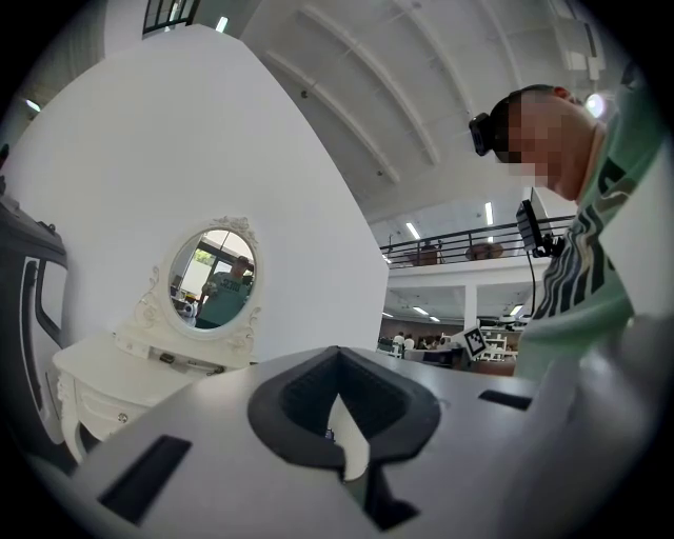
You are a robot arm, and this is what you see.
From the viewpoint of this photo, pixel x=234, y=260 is 2.7 ft away.
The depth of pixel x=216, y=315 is 2.4 ft.
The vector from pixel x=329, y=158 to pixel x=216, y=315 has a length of 5.5 ft.
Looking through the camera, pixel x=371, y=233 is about 6.0 ft away.
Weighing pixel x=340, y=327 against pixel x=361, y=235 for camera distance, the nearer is pixel x=340, y=327.
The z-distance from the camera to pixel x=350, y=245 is 5.0 ft.
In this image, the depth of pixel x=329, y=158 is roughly 4.7 ft.
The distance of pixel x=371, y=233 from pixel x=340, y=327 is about 3.7 ft.
